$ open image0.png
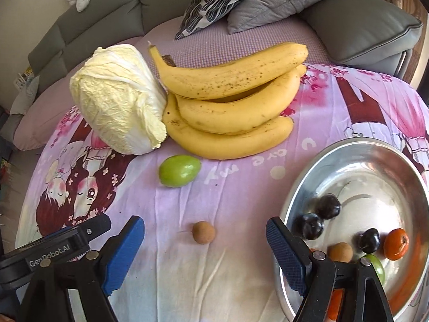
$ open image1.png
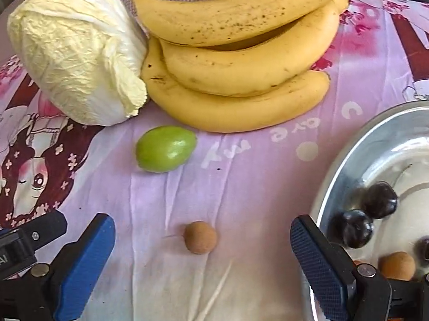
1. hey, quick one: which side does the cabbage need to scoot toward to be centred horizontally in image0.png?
Right.
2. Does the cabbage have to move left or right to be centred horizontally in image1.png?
Right.
